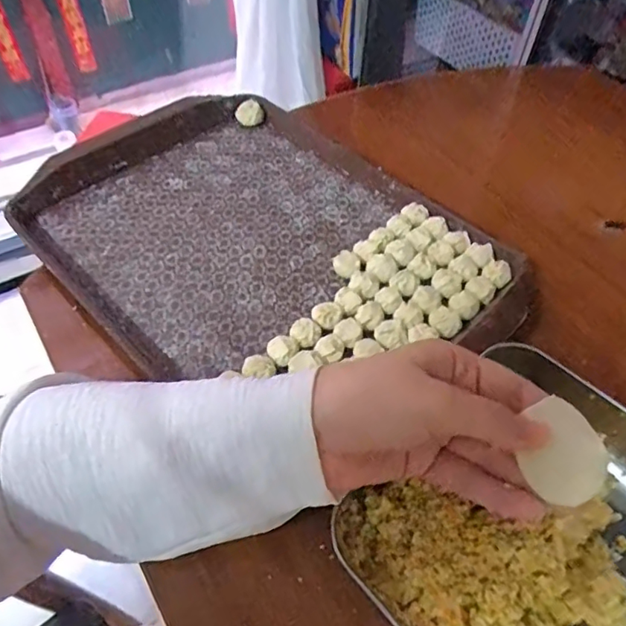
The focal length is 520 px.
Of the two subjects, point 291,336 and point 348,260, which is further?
point 348,260

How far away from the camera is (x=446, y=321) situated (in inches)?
16.22

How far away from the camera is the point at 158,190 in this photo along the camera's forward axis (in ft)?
1.678

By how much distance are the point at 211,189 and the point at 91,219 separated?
11.5cm

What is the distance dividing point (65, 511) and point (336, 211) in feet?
1.119

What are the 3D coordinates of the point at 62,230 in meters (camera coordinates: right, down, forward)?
(-0.229, -0.075, 0.476)

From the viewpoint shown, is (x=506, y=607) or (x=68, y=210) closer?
(x=506, y=607)

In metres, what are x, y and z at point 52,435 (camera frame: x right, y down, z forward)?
(-0.142, 0.067, 0.285)

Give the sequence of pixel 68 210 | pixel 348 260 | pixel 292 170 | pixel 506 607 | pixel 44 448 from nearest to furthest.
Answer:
pixel 506 607, pixel 44 448, pixel 348 260, pixel 68 210, pixel 292 170

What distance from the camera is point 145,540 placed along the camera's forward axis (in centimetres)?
29.0

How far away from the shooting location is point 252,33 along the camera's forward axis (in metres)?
1.313

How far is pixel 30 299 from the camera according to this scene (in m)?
0.420

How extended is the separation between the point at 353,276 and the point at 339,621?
0.814 ft

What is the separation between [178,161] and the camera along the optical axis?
0.536m

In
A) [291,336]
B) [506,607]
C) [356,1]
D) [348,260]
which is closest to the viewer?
[506,607]

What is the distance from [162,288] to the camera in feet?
1.435

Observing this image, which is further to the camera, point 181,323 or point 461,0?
point 461,0

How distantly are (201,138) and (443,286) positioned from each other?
1.007 ft

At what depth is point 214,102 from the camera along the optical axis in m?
0.591

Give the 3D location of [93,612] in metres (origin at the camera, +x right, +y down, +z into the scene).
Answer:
(-0.269, 0.367, 0.644)

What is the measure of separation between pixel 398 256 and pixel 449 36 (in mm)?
1204

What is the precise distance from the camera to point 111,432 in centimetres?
27.7

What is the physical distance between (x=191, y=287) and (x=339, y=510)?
0.748ft
